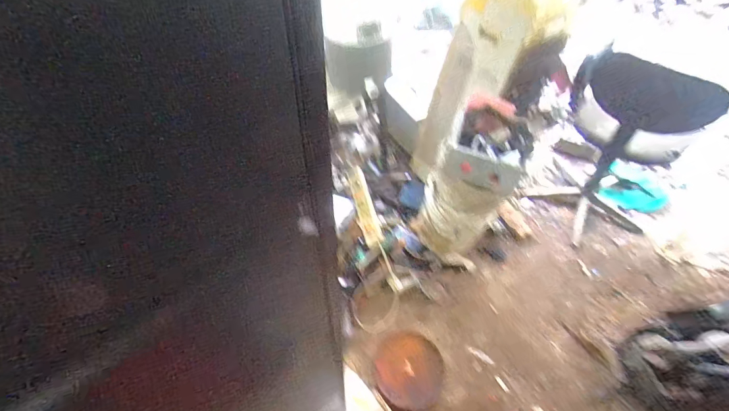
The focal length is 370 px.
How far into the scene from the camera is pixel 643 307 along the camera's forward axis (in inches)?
59.16

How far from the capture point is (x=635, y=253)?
5.245ft

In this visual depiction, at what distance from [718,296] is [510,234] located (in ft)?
2.604

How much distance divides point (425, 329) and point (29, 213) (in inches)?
48.64

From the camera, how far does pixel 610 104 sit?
1268 mm

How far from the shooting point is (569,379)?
4.258 ft

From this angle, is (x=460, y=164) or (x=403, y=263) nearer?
(x=460, y=164)

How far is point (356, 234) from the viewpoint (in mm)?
1567

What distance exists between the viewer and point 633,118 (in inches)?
48.36

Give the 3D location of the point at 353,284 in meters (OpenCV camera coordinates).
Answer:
(-0.044, 0.321, 1.498)

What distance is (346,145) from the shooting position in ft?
6.560

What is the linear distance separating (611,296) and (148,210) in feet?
5.542

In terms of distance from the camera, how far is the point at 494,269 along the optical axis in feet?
5.279

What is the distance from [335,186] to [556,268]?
1045mm

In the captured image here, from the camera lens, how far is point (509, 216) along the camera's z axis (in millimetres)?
1718

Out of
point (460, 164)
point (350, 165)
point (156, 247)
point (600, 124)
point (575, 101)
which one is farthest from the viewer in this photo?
point (350, 165)

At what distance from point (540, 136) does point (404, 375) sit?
145.6cm

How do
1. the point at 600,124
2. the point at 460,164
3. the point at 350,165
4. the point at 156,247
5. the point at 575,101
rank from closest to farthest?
the point at 156,247, the point at 460,164, the point at 600,124, the point at 575,101, the point at 350,165

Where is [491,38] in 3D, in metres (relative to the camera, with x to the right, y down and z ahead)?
(0.417, -0.549, 1.220)

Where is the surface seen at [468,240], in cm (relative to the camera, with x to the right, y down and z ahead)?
(43.2, 14.4, 154.5)

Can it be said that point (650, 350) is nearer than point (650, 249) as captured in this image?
Yes

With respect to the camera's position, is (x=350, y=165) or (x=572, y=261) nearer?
(x=572, y=261)

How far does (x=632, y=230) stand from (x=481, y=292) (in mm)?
806
